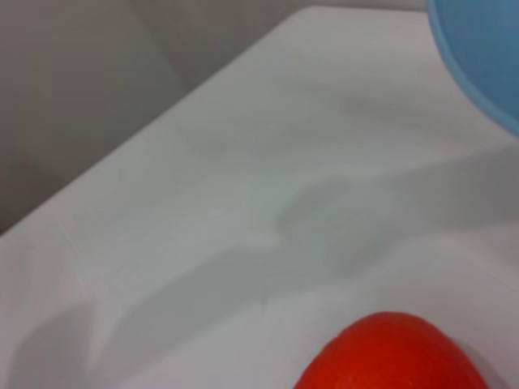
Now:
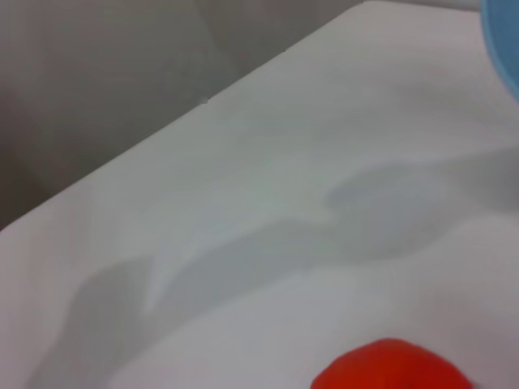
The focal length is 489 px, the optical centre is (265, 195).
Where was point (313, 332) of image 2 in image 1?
[281, 370]
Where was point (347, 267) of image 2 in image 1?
[310, 293]
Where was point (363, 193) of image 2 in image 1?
[319, 212]
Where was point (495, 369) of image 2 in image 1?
out of view
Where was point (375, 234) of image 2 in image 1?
[335, 255]
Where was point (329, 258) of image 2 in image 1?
[291, 285]
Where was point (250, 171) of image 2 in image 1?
[201, 198]
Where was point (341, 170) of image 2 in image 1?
[295, 189]
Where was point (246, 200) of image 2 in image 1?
[199, 230]
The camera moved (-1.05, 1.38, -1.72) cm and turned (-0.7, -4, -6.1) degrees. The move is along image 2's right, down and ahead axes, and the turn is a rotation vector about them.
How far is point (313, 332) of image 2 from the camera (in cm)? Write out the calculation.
Match in image 1: (281, 370)
Lens distortion: small
Corrected for the turn = (281, 370) rotated by (0.7, 4, 6.1) degrees = (297, 366)
Parallax in y = 366 − 332 = 34 px
Pixels from centre = 366 − 195 = 171 px
Depth = (focal length × move down − pixels from centre × move ahead) ÷ parallax = (489 × 1.38 − 171 × (-1.72)) ÷ 34 = (674.82 − (-294.12)) ÷ 34 = 968.94 ÷ 34 = 28.5 cm
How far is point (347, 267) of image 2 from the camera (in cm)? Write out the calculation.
Match in image 1: (310, 293)
Lens distortion: small
Corrected for the turn = (310, 293) rotated by (0.7, 4, 6.1) degrees = (334, 294)
Parallax in y = 294 − 267 = 27 px
Pixels from centre = 294 − 195 = 99 px
Depth = (focal length × move down − pixels from centre × move ahead) ÷ parallax = (489 × 1.38 − 99 × (-1.72)) ÷ 27 = (674.82 − (-170.28)) ÷ 27 = 845.1 ÷ 27 = 31.3 cm
